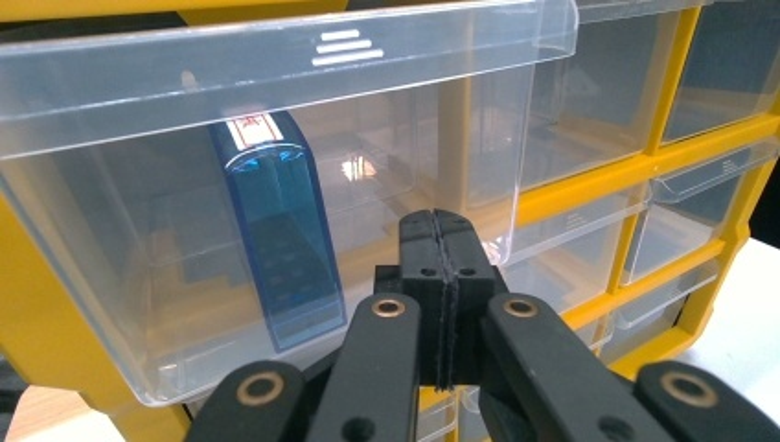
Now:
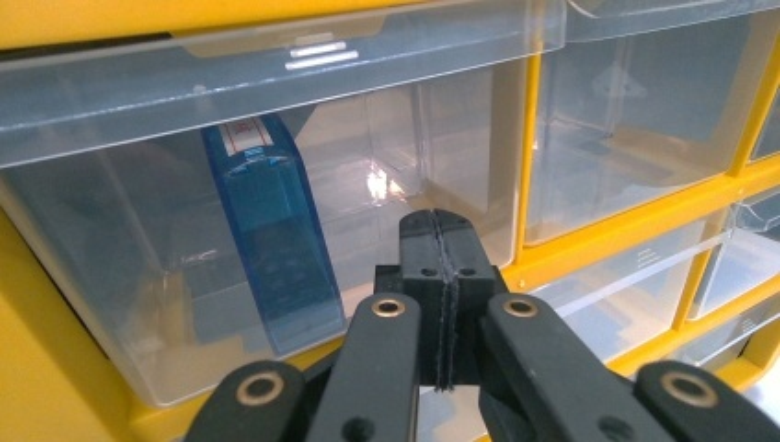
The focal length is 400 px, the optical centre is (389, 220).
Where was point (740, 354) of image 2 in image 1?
[675, 323]
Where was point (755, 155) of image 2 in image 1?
[666, 138]
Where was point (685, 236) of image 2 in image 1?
[608, 204]
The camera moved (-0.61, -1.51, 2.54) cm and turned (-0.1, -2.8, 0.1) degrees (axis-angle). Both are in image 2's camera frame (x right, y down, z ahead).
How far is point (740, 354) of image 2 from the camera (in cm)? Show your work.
Match in image 1: (675, 323)
Lens distortion: small
Corrected for the turn = (675, 323) rotated by (0.1, 2.8, -0.1) degrees = (706, 326)
Shift in x = 706 - 740 = -34 px
Pixels from centre = 706 - 389 = 317 px
Depth = (focal length * move right - pixels from centre * move ahead) / shift = (400 * (-0.61) - 317 * 2.54) / (-34) = (-244 - 805.18) / (-34) = -1049.18 / (-34) = 30.9 cm
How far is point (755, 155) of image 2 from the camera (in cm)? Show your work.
Match in image 1: (666, 138)
Lens distortion: small
Corrected for the turn = (666, 138) rotated by (0.1, 2.8, -0.1) degrees = (696, 134)
Shift in x = 696 - 755 = -59 px
Pixels from centre = 696 - 389 = 307 px
Depth = (focal length * move right - pixels from centre * move ahead) / shift = (400 * (-0.61) - 307 * 2.54) / (-59) = (-244 - 779.78) / (-59) = -1023.78 / (-59) = 17.4 cm
